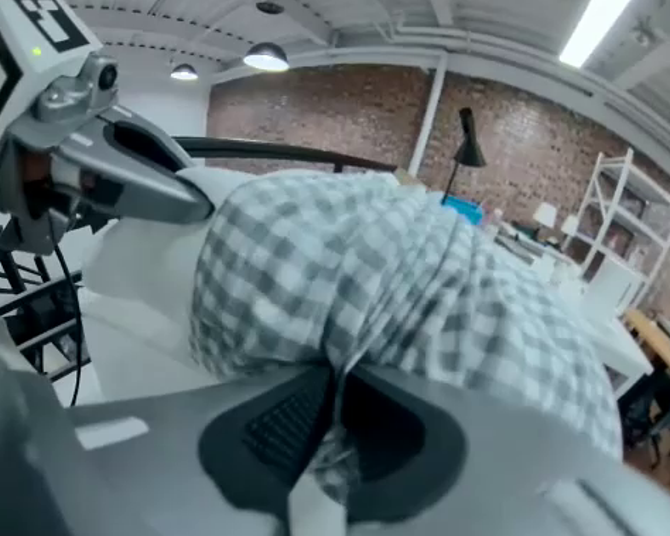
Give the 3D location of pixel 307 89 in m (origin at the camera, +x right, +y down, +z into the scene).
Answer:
(-0.485, -3.078, 3.026)

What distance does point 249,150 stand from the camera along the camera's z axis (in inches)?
32.44

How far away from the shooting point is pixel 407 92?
2283 mm

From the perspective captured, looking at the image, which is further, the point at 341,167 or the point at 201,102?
the point at 201,102

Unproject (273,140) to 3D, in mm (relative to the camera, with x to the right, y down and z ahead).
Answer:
(-1229, -2523, 3780)

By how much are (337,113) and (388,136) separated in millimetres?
963

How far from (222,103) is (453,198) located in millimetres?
6094

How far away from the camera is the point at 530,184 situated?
6.176 feet

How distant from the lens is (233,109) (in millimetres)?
4129

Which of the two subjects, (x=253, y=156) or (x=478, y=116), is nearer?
(x=253, y=156)

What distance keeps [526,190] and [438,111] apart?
1460 mm

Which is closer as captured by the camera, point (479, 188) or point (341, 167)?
point (341, 167)

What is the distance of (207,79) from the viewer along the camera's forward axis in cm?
406.0

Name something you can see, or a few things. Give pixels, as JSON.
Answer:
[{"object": "checked pillowcase", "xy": [279, 269]}]

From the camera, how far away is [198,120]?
4597 mm

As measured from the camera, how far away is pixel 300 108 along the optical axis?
3.226 m

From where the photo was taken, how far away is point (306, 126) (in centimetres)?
328.9

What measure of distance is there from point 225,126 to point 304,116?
2.714m
